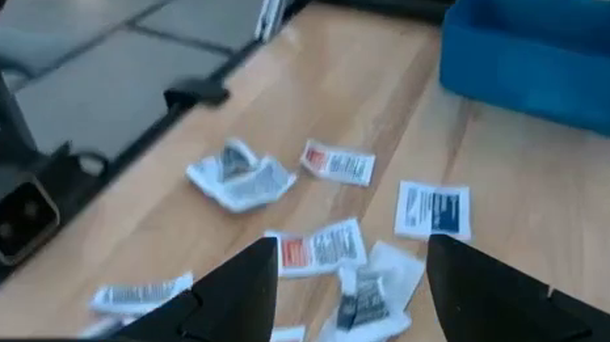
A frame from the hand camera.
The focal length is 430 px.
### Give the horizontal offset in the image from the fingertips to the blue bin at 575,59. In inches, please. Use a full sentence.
Centering the tool tip on the blue bin at 575,59 calls for a sideways translation of 7.5 inches to the right.

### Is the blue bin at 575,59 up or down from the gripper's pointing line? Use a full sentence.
In the tool frame, pointing straight at the blue bin at 575,59 requires the gripper to move up.

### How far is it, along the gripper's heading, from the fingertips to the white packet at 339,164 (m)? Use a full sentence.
The remaining forward travel before the fingers are even with the white packet at 339,164 is 0.218 meters.

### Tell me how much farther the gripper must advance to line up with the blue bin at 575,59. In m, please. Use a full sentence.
The blue bin at 575,59 lies ahead of the gripper tips, along the gripper axis, by 0.241 meters.

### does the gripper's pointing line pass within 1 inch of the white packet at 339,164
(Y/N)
N

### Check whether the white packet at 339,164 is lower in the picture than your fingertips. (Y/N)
N.

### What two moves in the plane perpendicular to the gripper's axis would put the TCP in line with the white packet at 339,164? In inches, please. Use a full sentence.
To center the white packet at 339,164 on the tool axis, the gripper moves 0.4 inches to the right and 2.1 inches down.

